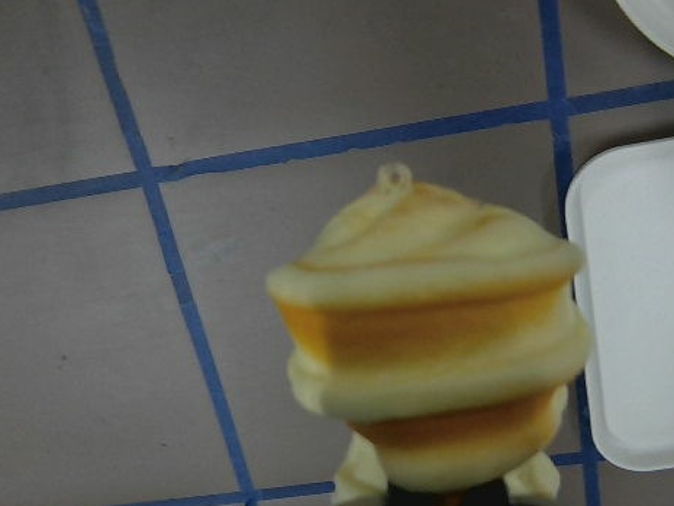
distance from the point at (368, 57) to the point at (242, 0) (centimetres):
7.2
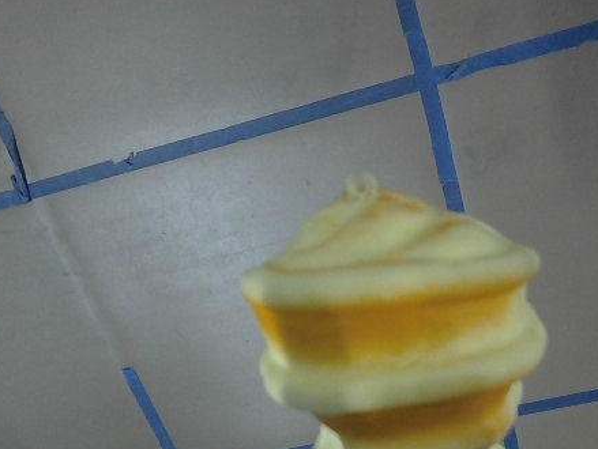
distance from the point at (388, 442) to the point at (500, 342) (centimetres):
2.8
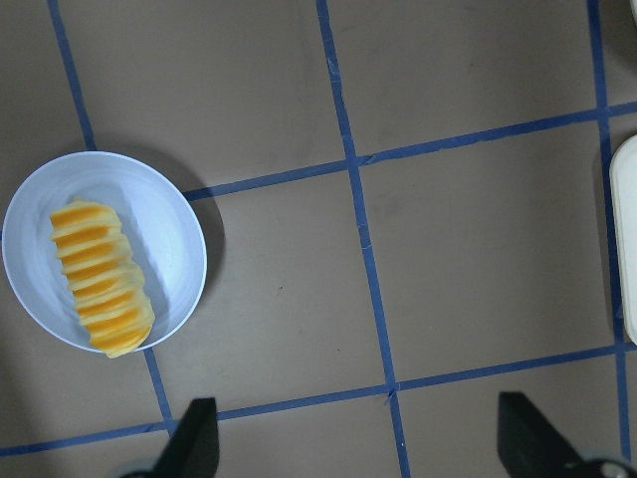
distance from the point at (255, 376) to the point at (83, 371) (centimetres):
18.7
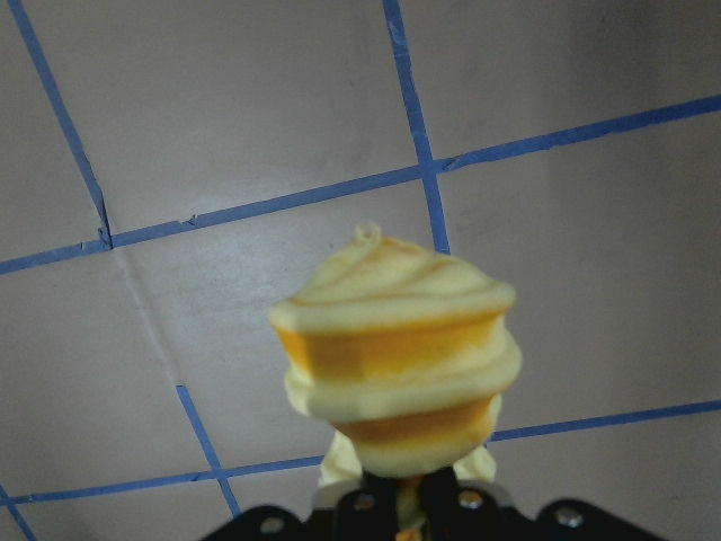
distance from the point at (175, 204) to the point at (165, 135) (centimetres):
5.1
